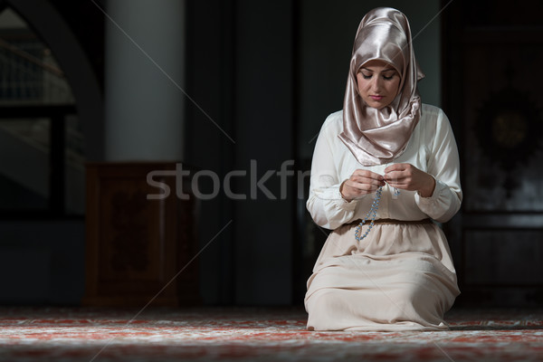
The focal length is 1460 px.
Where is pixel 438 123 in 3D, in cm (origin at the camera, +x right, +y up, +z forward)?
(63, 22, 550)

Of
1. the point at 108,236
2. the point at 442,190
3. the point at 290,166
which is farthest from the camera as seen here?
the point at 290,166

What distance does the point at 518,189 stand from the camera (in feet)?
36.3

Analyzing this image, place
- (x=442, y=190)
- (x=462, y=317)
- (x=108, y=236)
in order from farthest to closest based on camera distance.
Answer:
(x=108, y=236), (x=462, y=317), (x=442, y=190)

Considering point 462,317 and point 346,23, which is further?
point 346,23

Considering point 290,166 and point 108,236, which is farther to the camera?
point 290,166

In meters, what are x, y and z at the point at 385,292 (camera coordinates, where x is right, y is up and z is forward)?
(0.40, -0.39, 5.14)

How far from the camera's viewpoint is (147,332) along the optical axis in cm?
533

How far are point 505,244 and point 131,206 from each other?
3.10 metres

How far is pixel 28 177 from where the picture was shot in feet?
42.5

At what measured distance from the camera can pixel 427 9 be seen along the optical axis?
11.6 meters

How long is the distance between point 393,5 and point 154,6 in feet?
8.37

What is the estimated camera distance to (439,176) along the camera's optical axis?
5460mm

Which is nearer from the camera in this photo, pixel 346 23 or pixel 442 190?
pixel 442 190

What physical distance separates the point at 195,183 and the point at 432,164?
185 inches

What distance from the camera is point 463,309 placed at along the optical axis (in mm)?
9551

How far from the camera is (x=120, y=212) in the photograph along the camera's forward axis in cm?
958

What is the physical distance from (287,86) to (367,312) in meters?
6.43

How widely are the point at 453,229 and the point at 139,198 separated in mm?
2713

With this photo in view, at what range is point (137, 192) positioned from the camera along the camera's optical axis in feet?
31.3

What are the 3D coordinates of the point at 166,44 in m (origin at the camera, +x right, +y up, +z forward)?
(-0.70, 0.92, 9.84)

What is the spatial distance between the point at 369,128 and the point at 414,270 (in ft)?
2.00

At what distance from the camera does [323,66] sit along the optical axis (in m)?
11.9
